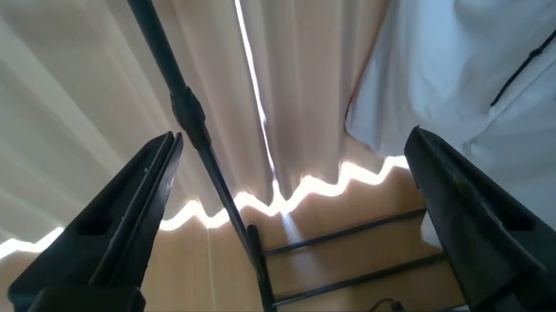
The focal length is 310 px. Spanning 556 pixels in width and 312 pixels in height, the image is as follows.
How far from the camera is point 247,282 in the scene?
3.269ft

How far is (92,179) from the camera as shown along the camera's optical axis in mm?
867

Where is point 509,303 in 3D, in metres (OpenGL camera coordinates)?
(0.077, -0.049, -0.102)

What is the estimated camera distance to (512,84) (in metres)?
0.463

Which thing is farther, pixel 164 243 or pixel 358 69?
pixel 164 243

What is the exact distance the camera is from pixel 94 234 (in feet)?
0.367

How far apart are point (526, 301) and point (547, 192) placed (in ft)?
1.940

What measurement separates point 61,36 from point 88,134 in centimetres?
27.5

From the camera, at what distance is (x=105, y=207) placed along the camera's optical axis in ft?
0.387

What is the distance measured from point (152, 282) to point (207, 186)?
1.252ft

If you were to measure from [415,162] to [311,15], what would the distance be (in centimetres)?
53.3

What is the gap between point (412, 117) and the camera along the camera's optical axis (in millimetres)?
631

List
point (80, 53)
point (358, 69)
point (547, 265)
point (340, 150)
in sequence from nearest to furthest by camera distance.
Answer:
point (547, 265)
point (80, 53)
point (358, 69)
point (340, 150)

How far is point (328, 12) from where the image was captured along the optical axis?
2.018ft

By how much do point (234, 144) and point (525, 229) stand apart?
31.30 inches

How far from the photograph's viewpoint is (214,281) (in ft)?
3.301

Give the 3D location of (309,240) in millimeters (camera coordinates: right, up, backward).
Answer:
(105, -290, -1049)

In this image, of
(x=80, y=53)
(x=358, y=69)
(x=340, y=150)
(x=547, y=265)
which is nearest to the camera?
(x=547, y=265)

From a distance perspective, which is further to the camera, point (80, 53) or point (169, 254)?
point (169, 254)

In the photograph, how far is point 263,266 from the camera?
1.019 metres

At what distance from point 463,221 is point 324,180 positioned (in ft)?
3.377

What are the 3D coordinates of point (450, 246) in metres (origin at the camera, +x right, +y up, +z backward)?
(0.074, -0.039, -0.132)

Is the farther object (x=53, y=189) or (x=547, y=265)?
(x=53, y=189)
